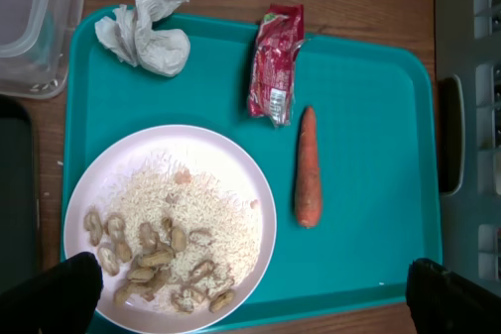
Give me the longest visible dimension of the red crinkled snack wrapper near <281, 30>. No need to be exact.
0.12 m.
Does the white plate near <195, 146> or the tray near <340, 261> sit farther from the camera?
The tray.
Work out how far the red crinkled snack wrapper near <281, 30> is from the camera's viewpoint. No need to be exact.
0.34 m.
